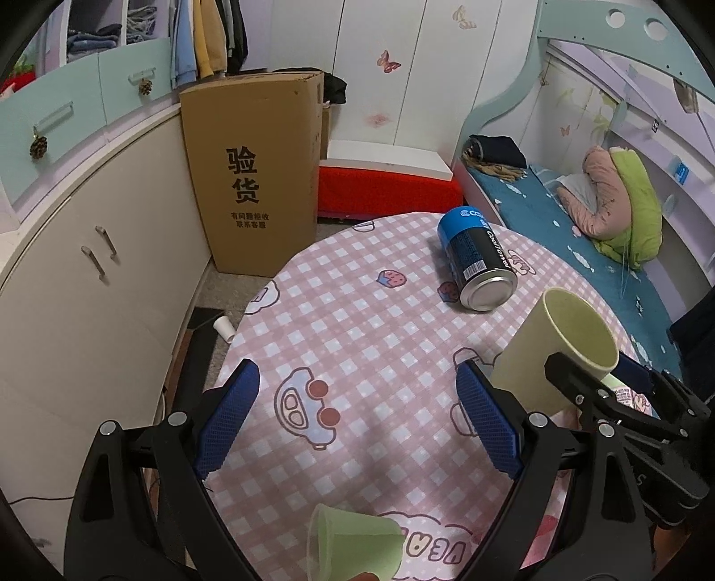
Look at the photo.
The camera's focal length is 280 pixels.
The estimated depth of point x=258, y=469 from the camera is 15.8 centimetres.
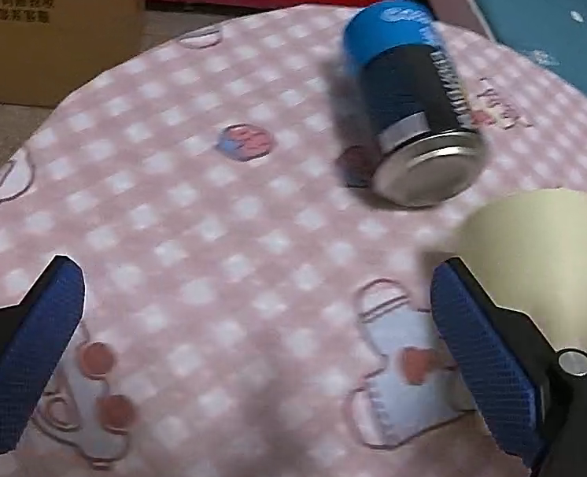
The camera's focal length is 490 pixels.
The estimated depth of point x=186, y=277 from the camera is 22.6 centimetres.
